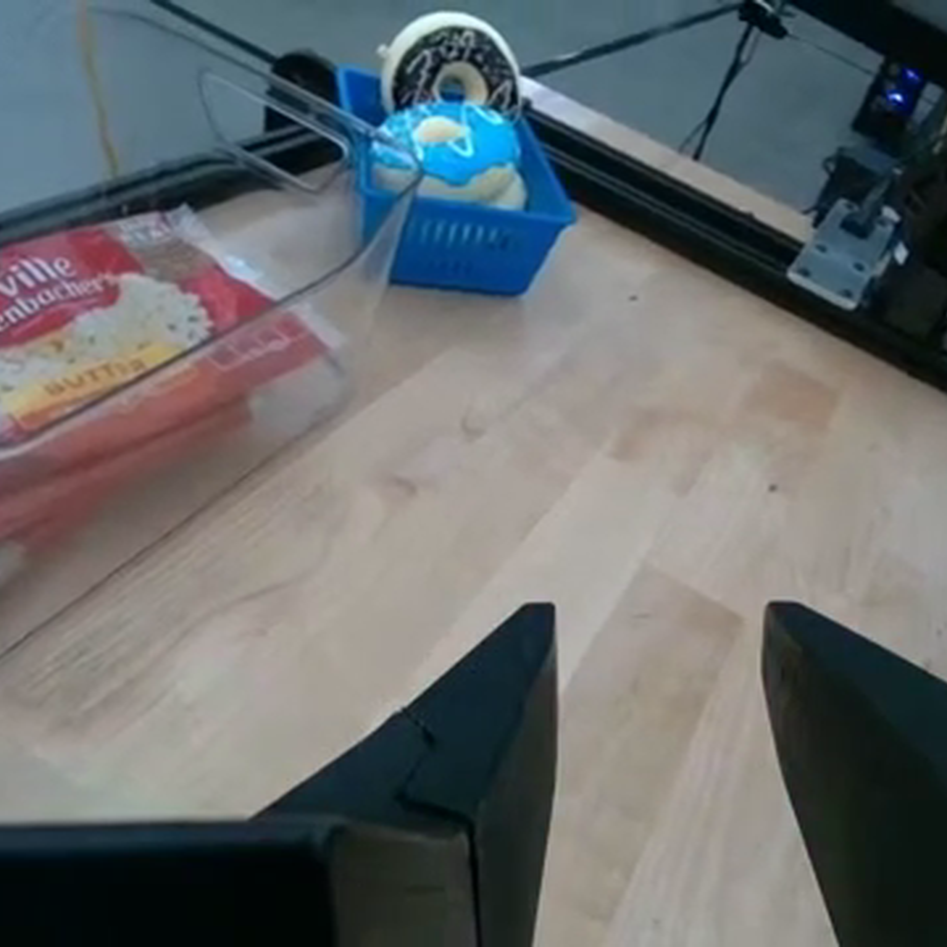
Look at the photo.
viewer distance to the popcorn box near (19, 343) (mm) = 281
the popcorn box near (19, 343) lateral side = left
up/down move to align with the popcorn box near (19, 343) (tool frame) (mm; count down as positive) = -3
